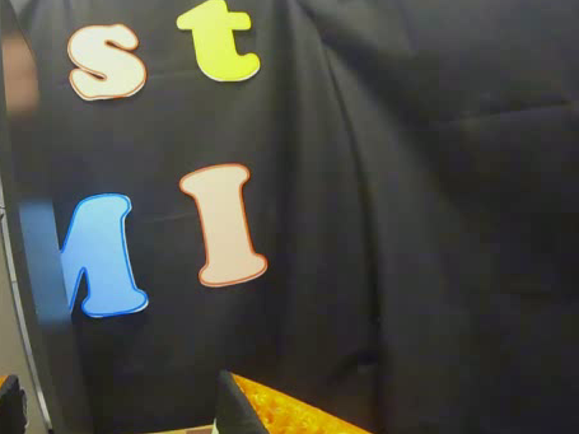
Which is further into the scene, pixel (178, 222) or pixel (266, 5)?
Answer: pixel (266, 5)
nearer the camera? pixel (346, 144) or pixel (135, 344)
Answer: pixel (135, 344)
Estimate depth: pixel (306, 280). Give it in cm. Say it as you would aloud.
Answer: ninety-five centimetres
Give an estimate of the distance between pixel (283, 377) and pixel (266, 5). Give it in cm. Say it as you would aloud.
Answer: one hundred eight centimetres
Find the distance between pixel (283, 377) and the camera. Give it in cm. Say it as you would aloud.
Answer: ninety-three centimetres
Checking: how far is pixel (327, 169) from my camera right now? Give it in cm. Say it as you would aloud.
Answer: ninety-five centimetres
